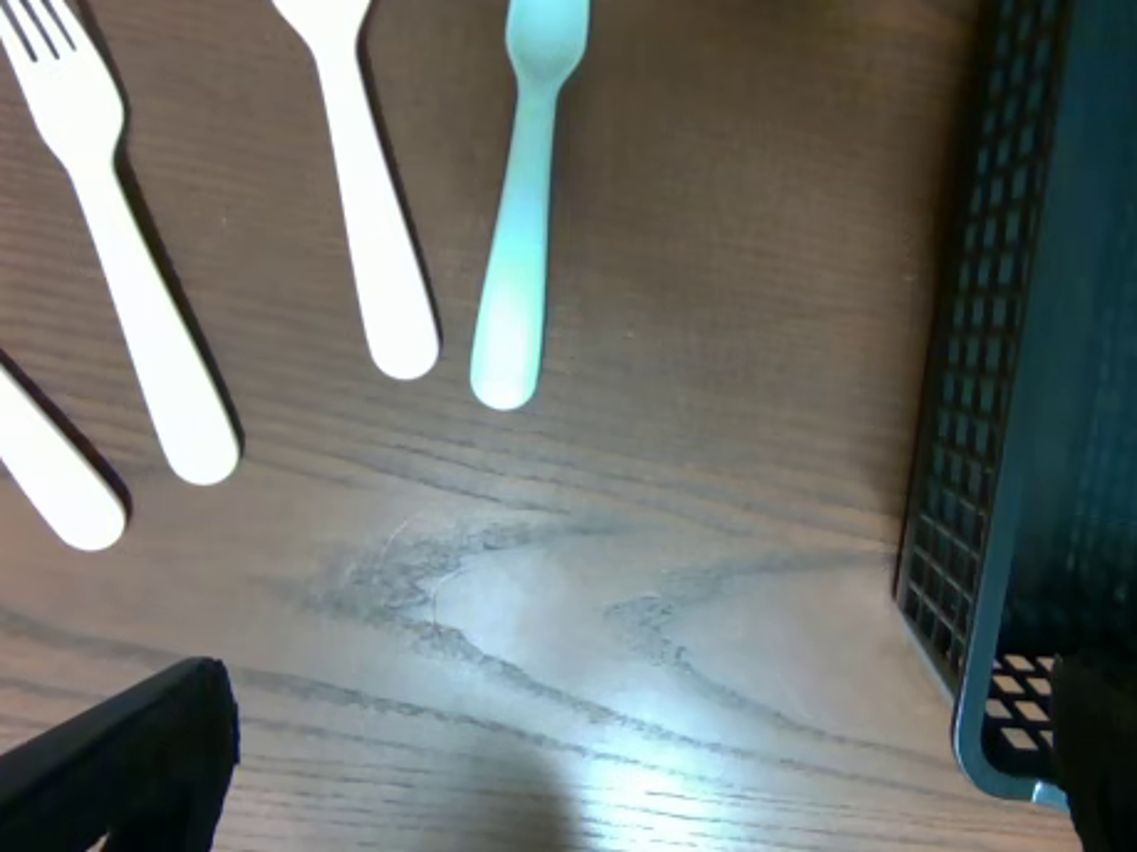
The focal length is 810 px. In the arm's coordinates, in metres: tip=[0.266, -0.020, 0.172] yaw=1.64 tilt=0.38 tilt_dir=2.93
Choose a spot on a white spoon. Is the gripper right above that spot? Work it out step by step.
White spoon: at (75, 501)
Going straight down, the gripper lands at: (607, 458)
Error right in the picture ≈ -0.174 m
Error up in the picture ≈ -0.013 m
Picture right, in the arm's axes = (cos(yaw), sin(yaw)) = (cos(1.64), sin(1.64)) = (-0.069, 0.998)
Picture up, in the arm's axes = (-sin(yaw), cos(yaw)) = (-0.998, -0.069)
Move = error right × picture right + error up × picture up = -0.174 × (-0.069, 0.998) + (-0.013) × (-0.998, -0.069) = (0.025, -0.173) m
New position = tip + move = (0.266, -0.020) + (0.025, -0.173) = (0.291, -0.193) m
Distance to move = √(0.025² + (-0.173)²) = 0.175 m
Lined up (within 0.02 m)? 0.175 ≥ 0.02, so no
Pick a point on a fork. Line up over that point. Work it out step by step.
Fork: at (63, 75)
Going straight down, the gripper lands at: (607, 458)
Error right in the picture ≈ -0.168 m
Error up in the picture ≈ 0.121 m
Picture right, in the arm's axes = (cos(yaw), sin(yaw)) = (cos(1.64), sin(1.64)) = (-0.069, 0.998)
Picture up, in the arm's axes = (-sin(yaw), cos(yaw)) = (-0.998, -0.069)
Move = error right × picture right + error up × picture up = -0.168 × (-0.069, 0.998) + 0.121 × (-0.998, -0.069) = (-0.109, -0.176) m
New position = tip + move = (0.266, -0.020) + (-0.109, -0.176) = (0.157, -0.196) m
Distance to move = √((-0.109)² + (-0.176)²) = 0.207 m
Lined up to begin with (within 0.02 m)? 0.207 ≥ 0.02, so no
